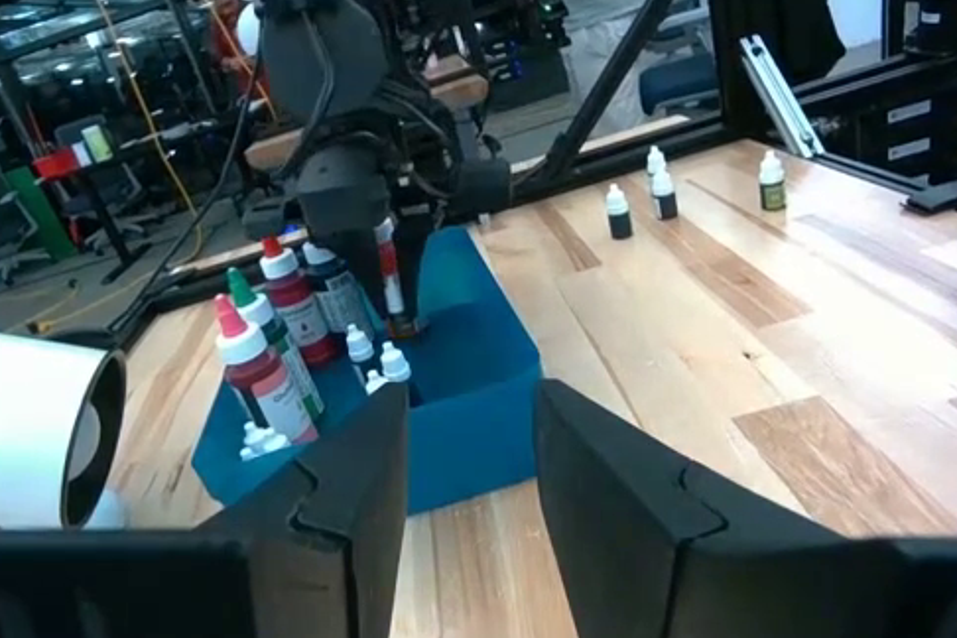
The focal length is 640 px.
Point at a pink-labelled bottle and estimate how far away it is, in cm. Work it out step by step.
Location: (268, 392)
Edge pixels: (232, 389), (280, 358)
Size in pixels = √((280 - 232)² + (389 - 358)²) = 57 px
Actual size ≈ 3.3 cm
Depth = focal length × actual size / size in pixels = 640 × 3.3 / 57 = 37.1 cm
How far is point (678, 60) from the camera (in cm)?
212.0
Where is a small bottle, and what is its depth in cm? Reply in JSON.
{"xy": [615, 203], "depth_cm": 57.7}
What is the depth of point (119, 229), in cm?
380.6
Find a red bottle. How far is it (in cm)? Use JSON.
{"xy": [290, 296], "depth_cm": 47.8}
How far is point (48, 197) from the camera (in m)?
3.671
